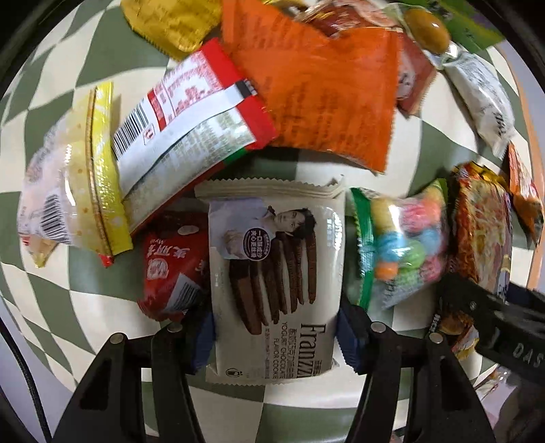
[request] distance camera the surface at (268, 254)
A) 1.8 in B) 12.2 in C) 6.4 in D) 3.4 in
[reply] D
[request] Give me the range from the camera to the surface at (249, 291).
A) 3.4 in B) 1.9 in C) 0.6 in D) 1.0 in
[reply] A
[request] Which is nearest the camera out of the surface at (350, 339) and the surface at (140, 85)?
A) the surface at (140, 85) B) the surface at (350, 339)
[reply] B
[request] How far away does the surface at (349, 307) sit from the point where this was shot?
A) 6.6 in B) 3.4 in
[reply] B
